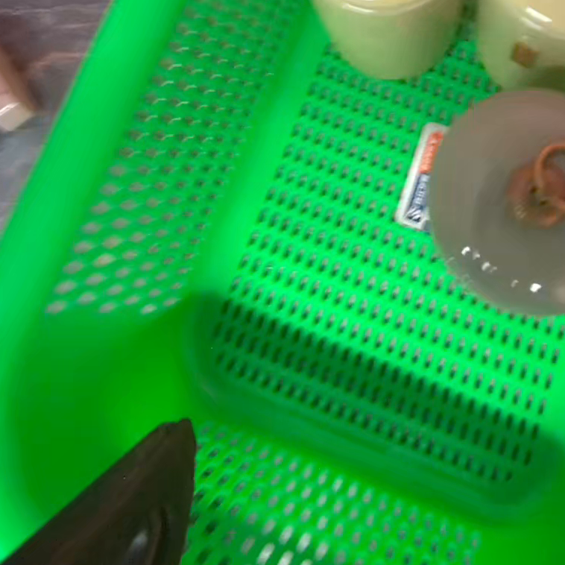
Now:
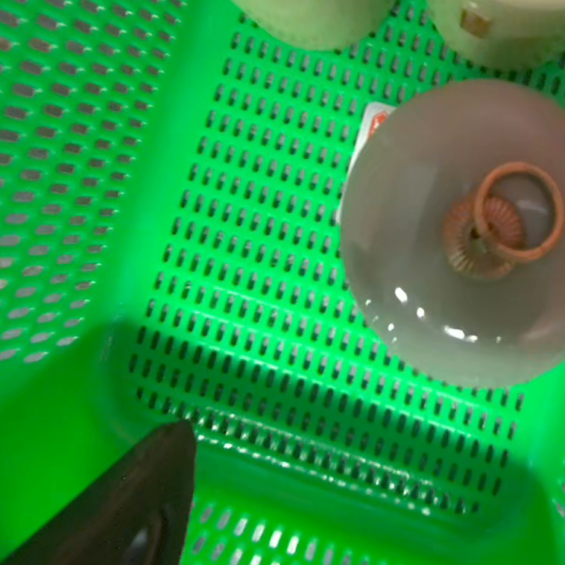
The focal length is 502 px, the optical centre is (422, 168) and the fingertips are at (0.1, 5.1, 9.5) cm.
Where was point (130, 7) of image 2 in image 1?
[250, 34]
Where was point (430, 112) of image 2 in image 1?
[496, 110]
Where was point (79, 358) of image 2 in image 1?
[177, 318]
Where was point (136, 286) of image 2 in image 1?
[225, 265]
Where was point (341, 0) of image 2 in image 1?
[414, 38]
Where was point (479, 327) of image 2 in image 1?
[536, 268]
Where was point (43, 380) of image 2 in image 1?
[151, 330]
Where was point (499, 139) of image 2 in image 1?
[551, 127]
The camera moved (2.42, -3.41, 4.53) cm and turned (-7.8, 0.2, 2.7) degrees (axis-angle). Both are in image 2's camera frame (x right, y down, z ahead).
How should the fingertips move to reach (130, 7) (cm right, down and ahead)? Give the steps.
Match in image 1: (250, 34)
Lens distortion: small
Without the rotation = (250, 34) rotated by (7.8, -0.2, -2.7) degrees = (232, -34)
Disparity in x = 232 - 130 = 102 px
Pixels from centre = 232 - 422 = -190 px
Depth = (focal length × move right - pixels from centre × move ahead) / disparity = (502 × 2.42 - (-190) × 4.53) / 102 = (1214.84 - (-860.7)) / 102 = 2075.54 / 102 = 20.3 cm
Right of the camera ≈ -11.8 cm
Down from the camera ≈ -6.1 cm
Offset = (right, down, depth) - fingertips = (-11.8, -6.1, 20.3) - (0.1, 5.1, 9.5) = (-11.9, -11.2, 10.8) cm
Between the fingers? no
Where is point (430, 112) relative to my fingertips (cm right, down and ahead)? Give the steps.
Match in image 1: (496, 110)
Lens distortion: small
Without the rotation = (496, 110) rotated by (7.8, -0.2, -2.7) degrees = (492, 36)
Disparity in y = 36 - 112 = -76 px
Pixels from centre = 36 - 168 = -132 px
Depth = (focal length × move down - pixels from centre × move ahead) / disparity = (502 × (-3.41) - (-132) × 4.53) / (-76) = (-1711.82 - (-597.96)) / (-76) = -1113.86 / (-76) = 14.7 cm
Right of the camera = (x - centre x) × depth / focal length = (430 - 422) × 14.7 / 502 = 0.2 cm
Down from the camera = (y - centre y) × depth / focal length = (112 - 168) × 14.7 / 502 = -1.6 cm
Offset = (right, down, depth) - fingertips = (0.2, -1.6, 14.7) - (0.1, 5.1, 9.5) = (0.1, -6.7, 5.2) cm
Between the fingers? no
